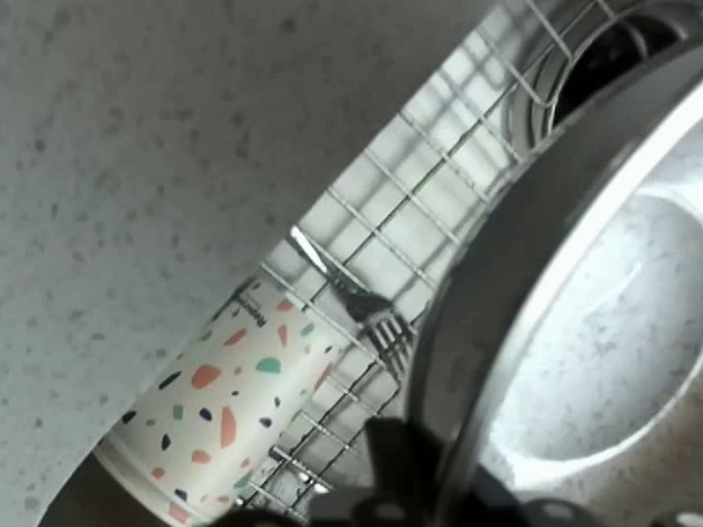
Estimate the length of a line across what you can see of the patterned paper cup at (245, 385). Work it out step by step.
Physical span ≈ 12.1 cm
Edges: (141, 500), (310, 315)
Span in the image = √((310 - 141)² + (500 - 315)²) = 251 px
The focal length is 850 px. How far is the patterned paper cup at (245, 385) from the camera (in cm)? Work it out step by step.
Depth = focal length · physical span / span in the image = 850 · 12.1 / 251 = 41.0 cm
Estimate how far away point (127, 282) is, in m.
0.218
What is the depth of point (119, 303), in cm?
22.0
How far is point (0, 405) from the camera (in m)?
0.227
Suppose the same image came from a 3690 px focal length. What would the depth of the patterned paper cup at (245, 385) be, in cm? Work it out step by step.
Depth = focal length · physical span / span in the image = 3690 · 12.1 / 251 = 177.9 cm
